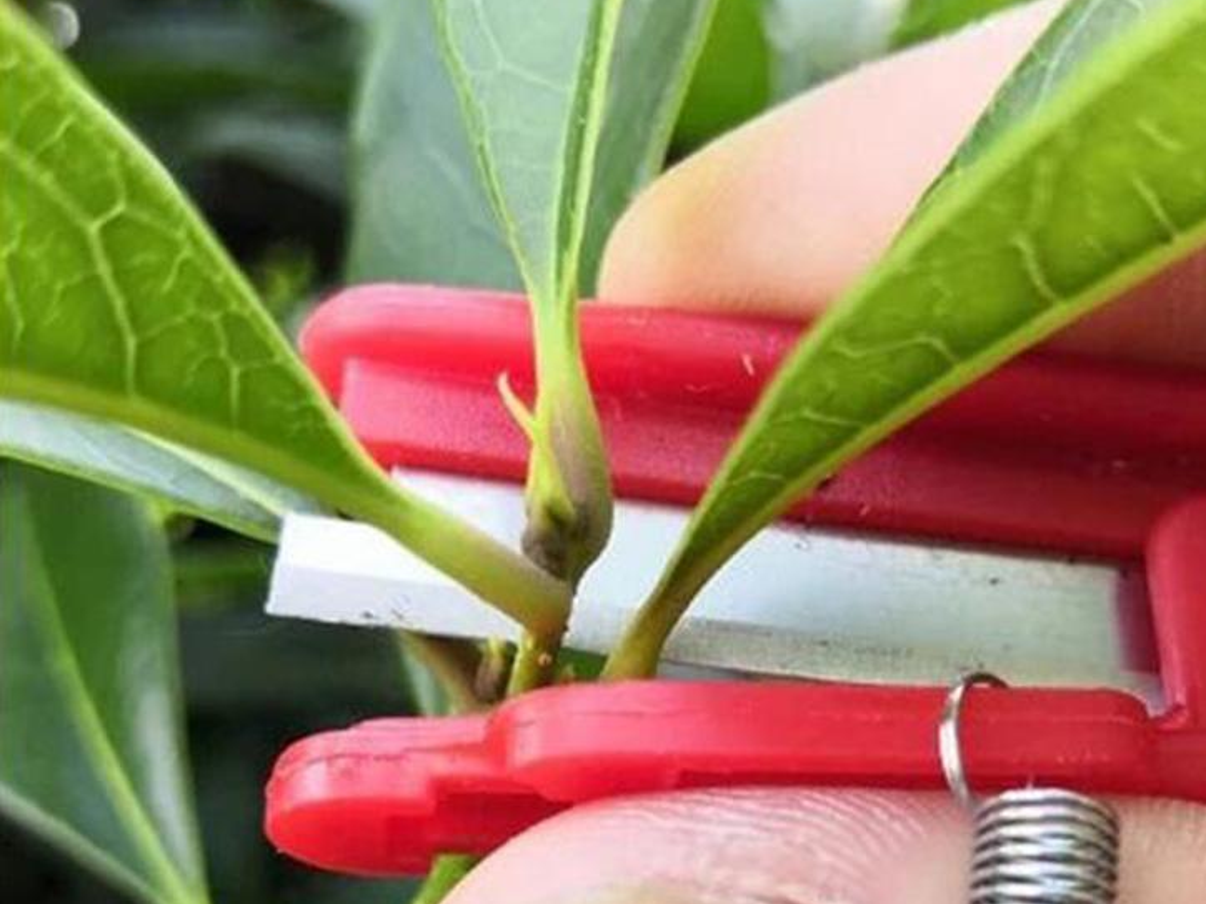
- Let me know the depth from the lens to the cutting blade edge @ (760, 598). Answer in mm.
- 181 millimeters
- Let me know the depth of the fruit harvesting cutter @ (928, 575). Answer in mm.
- 183 millimeters
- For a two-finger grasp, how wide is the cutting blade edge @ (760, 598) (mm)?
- 7 millimeters
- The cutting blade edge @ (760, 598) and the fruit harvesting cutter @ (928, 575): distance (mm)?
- 9 millimeters
